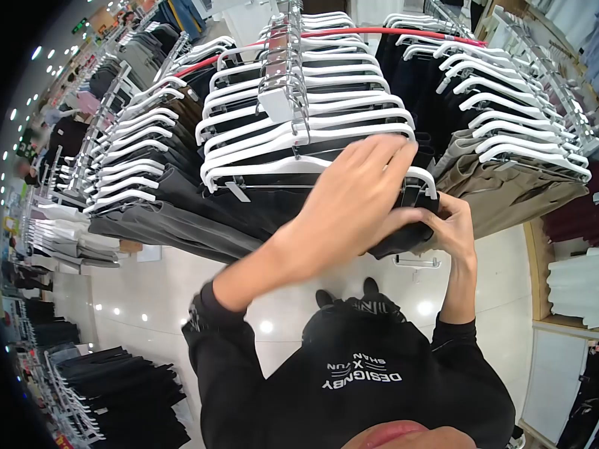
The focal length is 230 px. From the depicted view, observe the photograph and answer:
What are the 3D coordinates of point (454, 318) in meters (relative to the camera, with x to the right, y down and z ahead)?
(0.293, 0.184, 0.343)

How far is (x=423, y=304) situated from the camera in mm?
1494

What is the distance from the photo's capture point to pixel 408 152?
20.0cm

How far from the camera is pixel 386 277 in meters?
1.502

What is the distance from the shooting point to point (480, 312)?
140.6cm

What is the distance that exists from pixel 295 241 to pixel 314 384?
0.203 metres

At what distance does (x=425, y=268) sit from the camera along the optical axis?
1444 mm

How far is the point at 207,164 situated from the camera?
35.0 centimetres

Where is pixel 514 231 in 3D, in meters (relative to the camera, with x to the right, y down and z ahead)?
(1.625, 0.041, 1.181)

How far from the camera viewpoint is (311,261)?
7.90 inches

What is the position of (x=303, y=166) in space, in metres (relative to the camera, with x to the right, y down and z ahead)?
(0.003, -0.071, 0.277)

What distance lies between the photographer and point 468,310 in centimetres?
32.8

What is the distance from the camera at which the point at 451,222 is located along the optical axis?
28.2 centimetres
